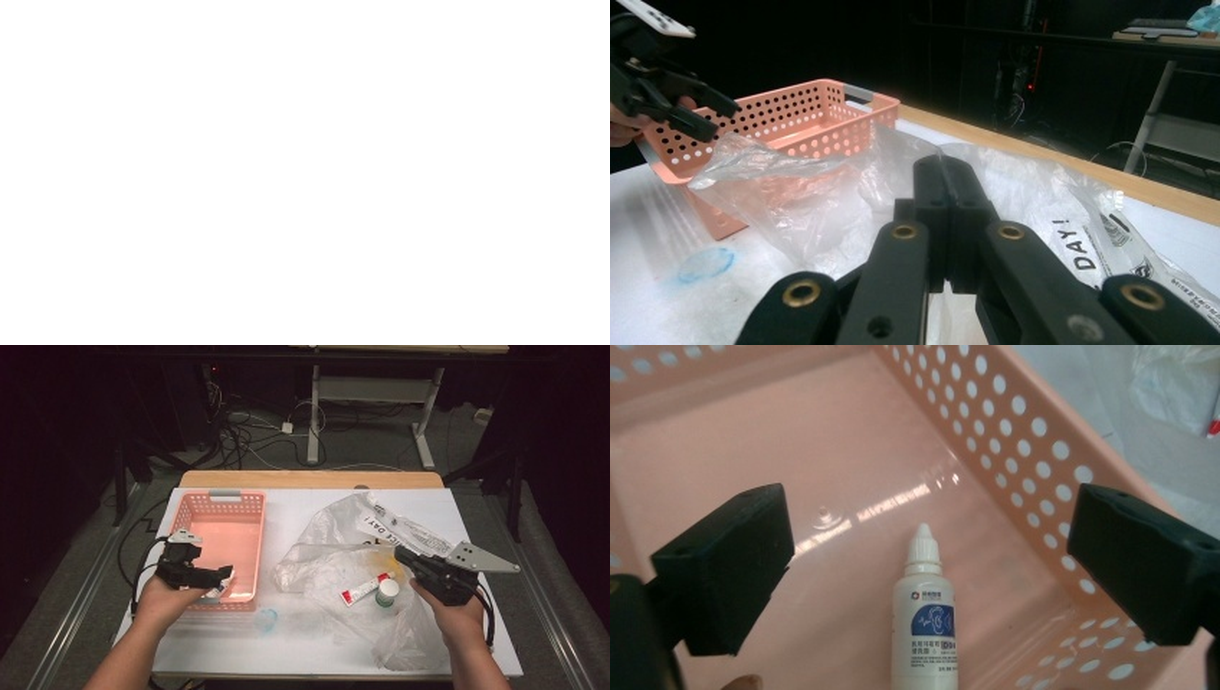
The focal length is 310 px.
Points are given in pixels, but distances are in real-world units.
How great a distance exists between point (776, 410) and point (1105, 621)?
23.5 centimetres

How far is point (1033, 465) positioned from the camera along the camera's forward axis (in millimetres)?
159

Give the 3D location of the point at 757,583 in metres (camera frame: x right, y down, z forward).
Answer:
(-0.037, 0.015, 0.072)

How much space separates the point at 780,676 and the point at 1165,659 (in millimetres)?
158

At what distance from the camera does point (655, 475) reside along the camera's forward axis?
0.187 metres

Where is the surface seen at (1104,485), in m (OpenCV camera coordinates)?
(0.080, -0.014, 0.131)

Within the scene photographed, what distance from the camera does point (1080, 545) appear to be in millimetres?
88

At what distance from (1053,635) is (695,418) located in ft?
0.860

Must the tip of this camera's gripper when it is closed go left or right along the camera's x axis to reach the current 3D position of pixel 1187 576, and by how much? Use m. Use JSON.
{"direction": "right", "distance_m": 0.046}

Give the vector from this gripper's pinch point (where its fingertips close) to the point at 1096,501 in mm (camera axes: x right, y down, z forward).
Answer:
(43, 1, -26)

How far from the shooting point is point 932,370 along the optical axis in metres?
0.193

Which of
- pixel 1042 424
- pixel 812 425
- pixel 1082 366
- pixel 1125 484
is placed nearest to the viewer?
pixel 1125 484

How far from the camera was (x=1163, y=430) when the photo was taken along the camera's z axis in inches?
9.63

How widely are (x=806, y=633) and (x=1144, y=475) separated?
25.1 centimetres

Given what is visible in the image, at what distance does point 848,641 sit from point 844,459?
113mm

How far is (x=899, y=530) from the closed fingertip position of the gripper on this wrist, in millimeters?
84

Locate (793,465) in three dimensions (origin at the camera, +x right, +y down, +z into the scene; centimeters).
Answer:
(-7.9, -3.4, 20.1)

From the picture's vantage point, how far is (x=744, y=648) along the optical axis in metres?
0.158

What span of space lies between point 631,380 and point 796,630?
187 mm

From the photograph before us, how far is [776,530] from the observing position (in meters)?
0.082

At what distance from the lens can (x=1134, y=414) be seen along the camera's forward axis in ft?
0.814

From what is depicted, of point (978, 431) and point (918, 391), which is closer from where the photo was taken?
point (978, 431)

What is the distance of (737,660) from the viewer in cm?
15.5

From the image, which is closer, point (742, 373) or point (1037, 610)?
point (1037, 610)

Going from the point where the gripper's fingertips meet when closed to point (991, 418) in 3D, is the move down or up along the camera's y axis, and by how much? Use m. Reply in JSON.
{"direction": "up", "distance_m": 0.050}

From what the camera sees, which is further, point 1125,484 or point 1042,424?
point 1042,424

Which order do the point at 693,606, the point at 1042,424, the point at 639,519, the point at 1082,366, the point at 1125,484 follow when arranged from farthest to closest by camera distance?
1. the point at 1082,366
2. the point at 639,519
3. the point at 1042,424
4. the point at 1125,484
5. the point at 693,606
